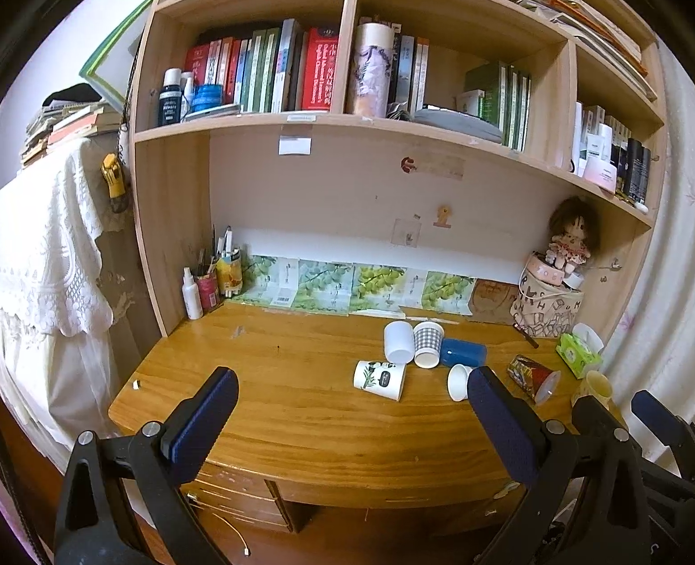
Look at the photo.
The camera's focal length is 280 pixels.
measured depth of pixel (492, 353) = 60 cm
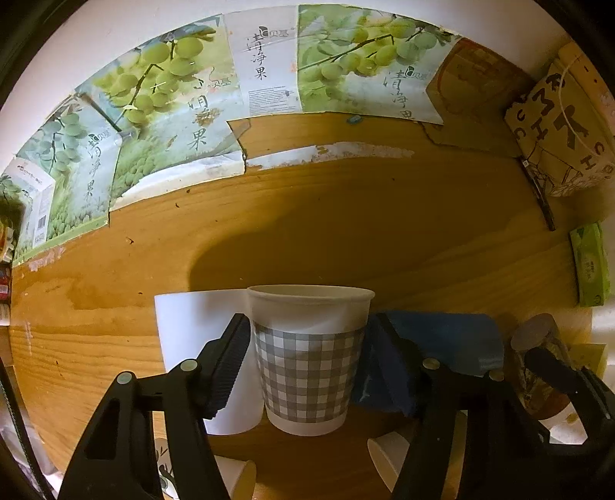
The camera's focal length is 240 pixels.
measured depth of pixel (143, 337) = 16 cm
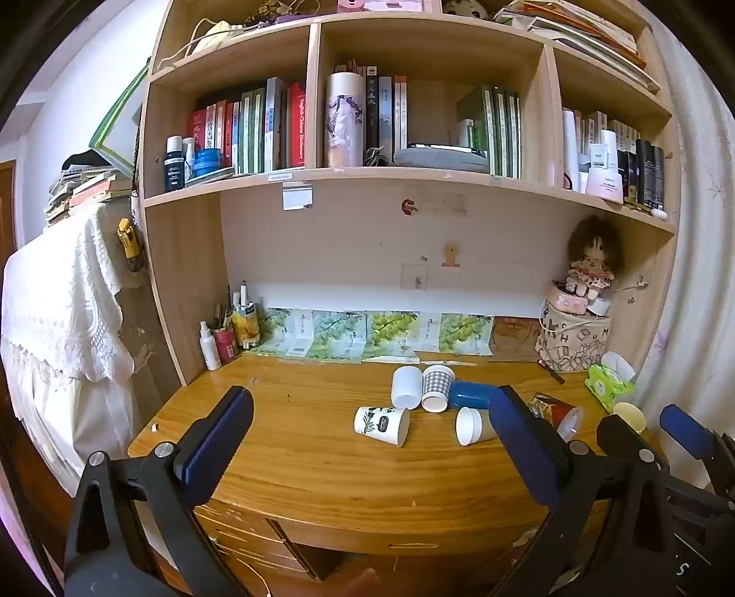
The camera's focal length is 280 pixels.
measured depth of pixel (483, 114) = 42 cm
